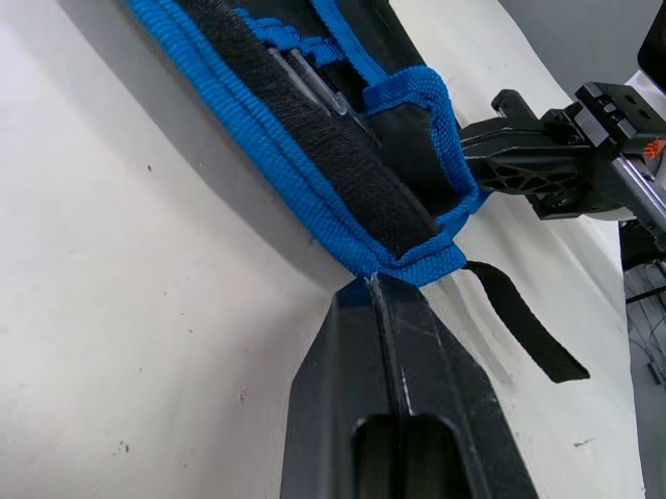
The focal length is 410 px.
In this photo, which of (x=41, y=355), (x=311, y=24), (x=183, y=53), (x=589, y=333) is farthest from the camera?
(x=589, y=333)

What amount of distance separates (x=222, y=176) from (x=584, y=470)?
17.5 cm

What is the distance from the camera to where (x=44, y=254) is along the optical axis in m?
0.075

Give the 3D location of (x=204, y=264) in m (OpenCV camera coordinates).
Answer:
(-0.029, 0.004, 0.093)

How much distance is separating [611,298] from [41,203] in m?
0.329

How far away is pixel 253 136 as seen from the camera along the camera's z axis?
4.12 inches

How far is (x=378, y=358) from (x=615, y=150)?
0.156 m

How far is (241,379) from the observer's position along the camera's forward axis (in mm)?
86

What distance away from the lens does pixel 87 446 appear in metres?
0.067

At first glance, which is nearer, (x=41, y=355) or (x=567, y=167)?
(x=41, y=355)

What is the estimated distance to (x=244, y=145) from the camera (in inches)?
4.17

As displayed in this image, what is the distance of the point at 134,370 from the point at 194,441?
0.057 ft

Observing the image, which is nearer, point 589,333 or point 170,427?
point 170,427

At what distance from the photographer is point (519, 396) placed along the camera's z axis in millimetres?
154

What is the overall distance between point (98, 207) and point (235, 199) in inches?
1.25

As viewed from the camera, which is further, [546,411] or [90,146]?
[546,411]

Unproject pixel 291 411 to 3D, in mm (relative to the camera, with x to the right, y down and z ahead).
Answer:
(-7, 29, 74)

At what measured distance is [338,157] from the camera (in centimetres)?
10.9

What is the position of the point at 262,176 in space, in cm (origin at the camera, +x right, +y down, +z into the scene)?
(-1.9, -2.0, 11.4)

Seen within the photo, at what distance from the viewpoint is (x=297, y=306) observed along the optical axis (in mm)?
103

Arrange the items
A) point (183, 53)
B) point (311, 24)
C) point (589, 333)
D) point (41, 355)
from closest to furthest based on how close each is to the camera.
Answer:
point (41, 355)
point (183, 53)
point (311, 24)
point (589, 333)

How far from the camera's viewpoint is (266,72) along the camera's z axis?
10.4 cm

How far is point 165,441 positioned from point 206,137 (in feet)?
0.237
